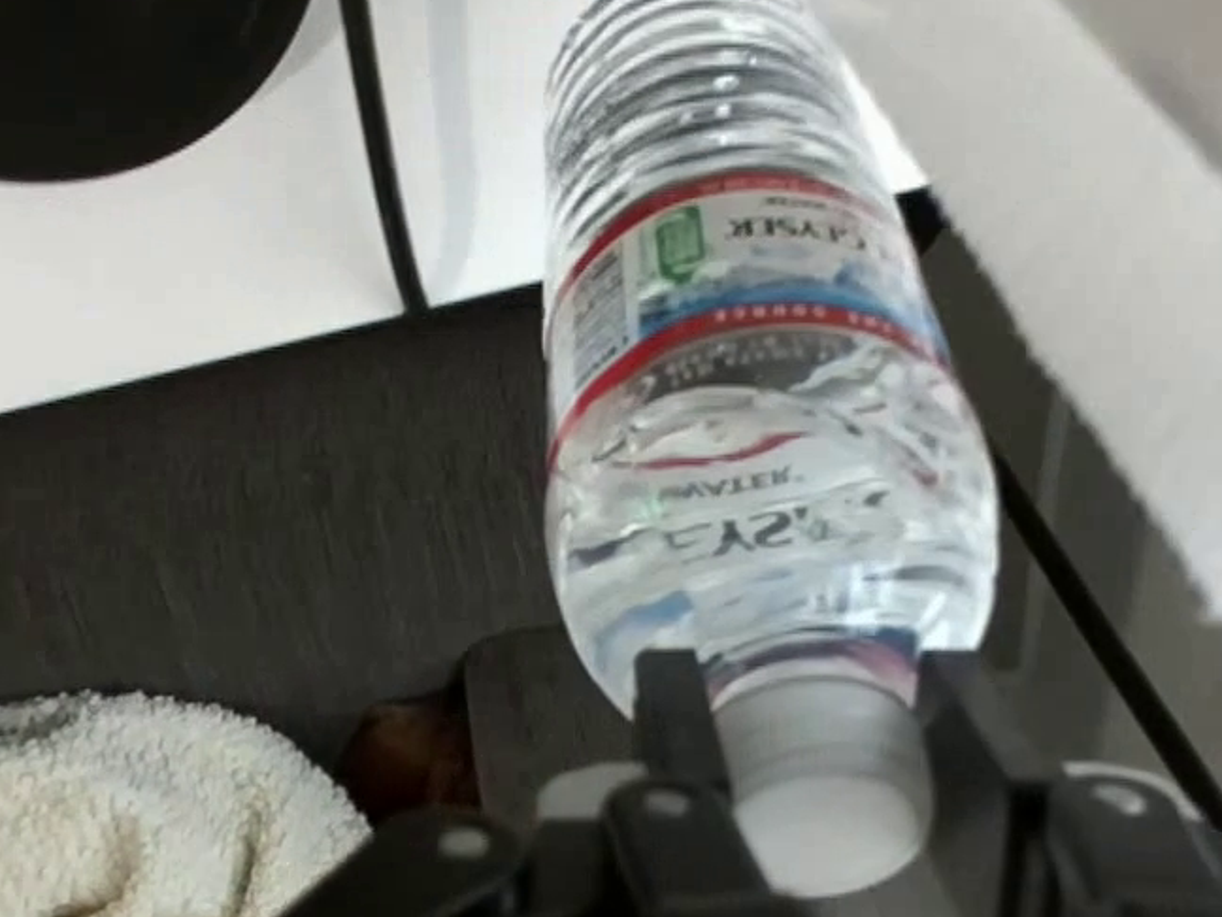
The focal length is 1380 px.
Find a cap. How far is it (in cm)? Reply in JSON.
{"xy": [823, 742], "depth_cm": 15.7}
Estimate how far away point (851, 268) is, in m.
0.19
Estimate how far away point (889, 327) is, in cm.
18.9
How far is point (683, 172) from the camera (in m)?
0.21
